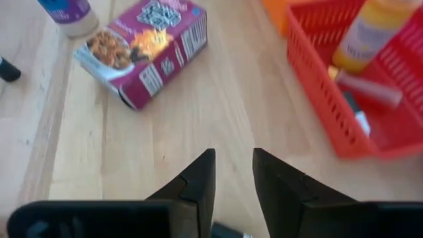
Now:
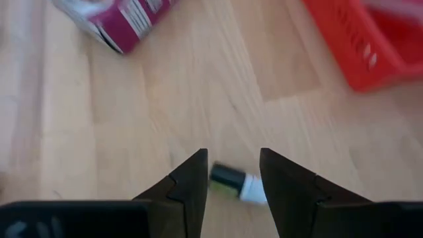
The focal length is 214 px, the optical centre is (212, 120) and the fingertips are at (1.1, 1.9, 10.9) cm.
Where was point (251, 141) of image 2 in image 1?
[248, 201]
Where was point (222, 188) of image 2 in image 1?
out of view
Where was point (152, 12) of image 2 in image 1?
[165, 75]
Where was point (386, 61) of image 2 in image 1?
[362, 140]
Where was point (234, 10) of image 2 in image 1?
[235, 75]
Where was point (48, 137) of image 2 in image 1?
[56, 183]
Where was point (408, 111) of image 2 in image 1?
[386, 178]
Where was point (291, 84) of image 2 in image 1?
[284, 147]
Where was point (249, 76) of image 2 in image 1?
[248, 139]
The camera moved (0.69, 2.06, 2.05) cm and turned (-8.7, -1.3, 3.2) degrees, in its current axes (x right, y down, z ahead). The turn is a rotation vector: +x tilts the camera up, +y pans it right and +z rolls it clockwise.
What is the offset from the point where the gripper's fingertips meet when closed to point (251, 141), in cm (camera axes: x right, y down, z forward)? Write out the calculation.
In image 1: (248, 201)
Lens distortion: small
Corrected for the turn = (248, 201) rotated by (8.7, 1.3, -3.2) degrees = (255, 164)
Shift in y = 164 - 141 = 23 px
Pixels from centre = 164 - 120 = 44 px
Depth = (focal length * move down - pixels from centre * move ahead) / shift = (214 * 2.06 - 44 * 2.05) / 23 = (440.84 - 90.2) / 23 = 350.64 / 23 = 15.2 cm
Right of the camera = (x - centre x) * depth / focal length = (251 - 212) * 15.2 / 214 = 2.8 cm
Down from the camera = (y - centre y) * depth / focal length = (141 - 120) * 15.2 / 214 = 1.5 cm
Offset = (right, down, depth) - fingertips = (2.8, 1.5, 15.2) - (1.1, 1.9, 10.9) = (1.7, -0.4, 4.3) cm
Would the fingertips close on that exact spot? no
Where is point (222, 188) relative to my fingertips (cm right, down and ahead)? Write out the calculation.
In image 1: out of view, so can't triangulate
Depth by eye: about 14.2 cm
Right of the camera = (x - centre x) * depth / focal length = (222 - 212) * 14.2 / 214 = 0.7 cm
Down from the camera = (y - centre y) * depth / focal length = (188 - 120) * 14.2 / 214 = 4.5 cm
Offset = (right, down, depth) - fingertips = (0.7, 4.5, 14.2) - (1.1, 1.9, 10.9) = (-0.4, 2.6, 3.3) cm
Would the fingertips close on that exact spot? no
